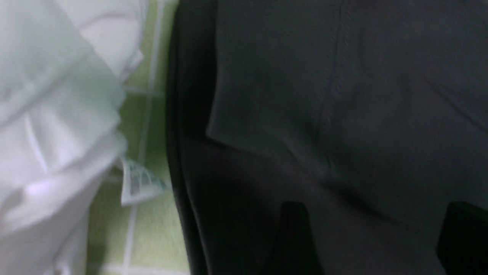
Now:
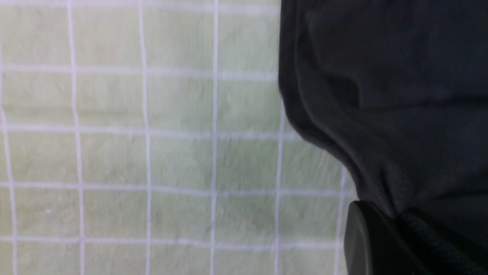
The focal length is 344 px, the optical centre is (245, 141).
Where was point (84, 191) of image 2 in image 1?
out of view
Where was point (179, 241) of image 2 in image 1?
out of view
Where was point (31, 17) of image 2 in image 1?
out of view
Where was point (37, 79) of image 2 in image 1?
out of view
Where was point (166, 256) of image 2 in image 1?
out of view
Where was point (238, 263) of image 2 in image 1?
out of view
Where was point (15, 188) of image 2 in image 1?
out of view
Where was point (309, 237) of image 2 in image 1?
out of view
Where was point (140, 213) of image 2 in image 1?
out of view
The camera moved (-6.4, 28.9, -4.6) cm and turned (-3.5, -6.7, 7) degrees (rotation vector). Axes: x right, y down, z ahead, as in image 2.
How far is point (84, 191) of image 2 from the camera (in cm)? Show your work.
Match in image 1: out of view, so can't triangulate
Depth by eye ≈ 24.8 cm
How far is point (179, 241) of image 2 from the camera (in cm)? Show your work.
Match in image 1: out of view, so can't triangulate
Depth by eye ≈ 25.8 cm
